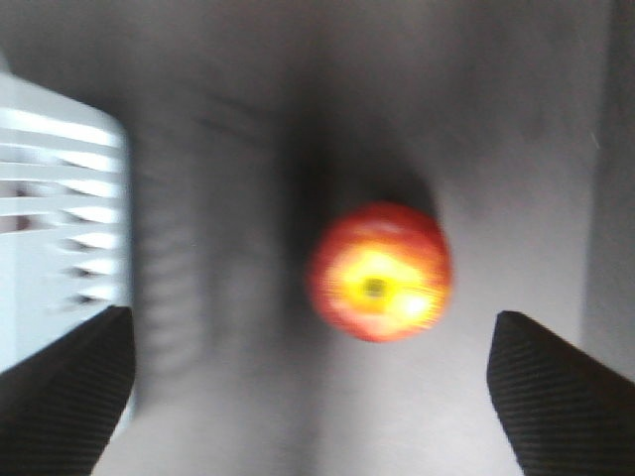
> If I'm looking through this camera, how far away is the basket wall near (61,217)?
roughly 26.3 cm
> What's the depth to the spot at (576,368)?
roughly 9.1 cm
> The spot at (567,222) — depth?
roughly 29.0 cm
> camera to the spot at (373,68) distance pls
roughly 30.5 cm
